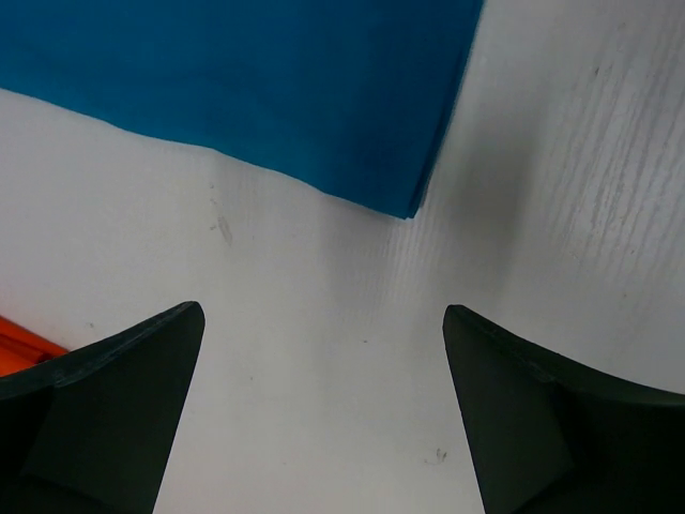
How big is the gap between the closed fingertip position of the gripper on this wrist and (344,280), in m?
0.079

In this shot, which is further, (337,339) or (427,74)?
(337,339)

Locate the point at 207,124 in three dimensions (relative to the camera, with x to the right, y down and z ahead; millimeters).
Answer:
(-68, -72, 217)

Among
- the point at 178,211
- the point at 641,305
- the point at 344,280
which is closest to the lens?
the point at 641,305

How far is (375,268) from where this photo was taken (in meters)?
0.218

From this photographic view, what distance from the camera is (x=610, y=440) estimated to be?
5.9 centimetres

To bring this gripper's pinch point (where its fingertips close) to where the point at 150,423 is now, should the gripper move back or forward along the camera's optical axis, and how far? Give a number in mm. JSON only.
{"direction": "back", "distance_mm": 40}

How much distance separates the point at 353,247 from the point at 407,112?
0.237 feet

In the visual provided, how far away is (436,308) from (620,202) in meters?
0.092

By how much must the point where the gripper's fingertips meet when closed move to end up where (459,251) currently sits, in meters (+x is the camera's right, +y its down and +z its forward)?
(0.063, -0.023, 0.049)

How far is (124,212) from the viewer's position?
26.7cm

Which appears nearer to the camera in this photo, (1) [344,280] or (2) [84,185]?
(1) [344,280]

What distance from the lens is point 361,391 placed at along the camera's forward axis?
0.828ft

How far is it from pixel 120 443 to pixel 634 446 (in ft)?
0.325

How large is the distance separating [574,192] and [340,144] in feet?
0.337

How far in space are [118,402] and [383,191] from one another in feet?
0.463

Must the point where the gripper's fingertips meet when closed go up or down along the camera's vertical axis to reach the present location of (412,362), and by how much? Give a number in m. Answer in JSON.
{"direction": "down", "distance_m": 0.038}

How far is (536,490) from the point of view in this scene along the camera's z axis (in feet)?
0.266

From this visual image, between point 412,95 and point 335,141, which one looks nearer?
point 412,95

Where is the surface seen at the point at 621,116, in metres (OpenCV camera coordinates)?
(0.107, -0.056, 0.156)

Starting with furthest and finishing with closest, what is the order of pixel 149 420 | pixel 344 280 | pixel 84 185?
1. pixel 84 185
2. pixel 344 280
3. pixel 149 420

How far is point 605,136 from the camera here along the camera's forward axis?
0.161m

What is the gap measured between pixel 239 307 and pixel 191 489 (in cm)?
21.1

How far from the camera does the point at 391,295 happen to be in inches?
8.67

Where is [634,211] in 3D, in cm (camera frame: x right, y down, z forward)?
(11.9, -2.1, 16.6)

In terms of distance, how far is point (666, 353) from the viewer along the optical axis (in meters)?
0.182

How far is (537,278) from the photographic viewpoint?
19.0 centimetres
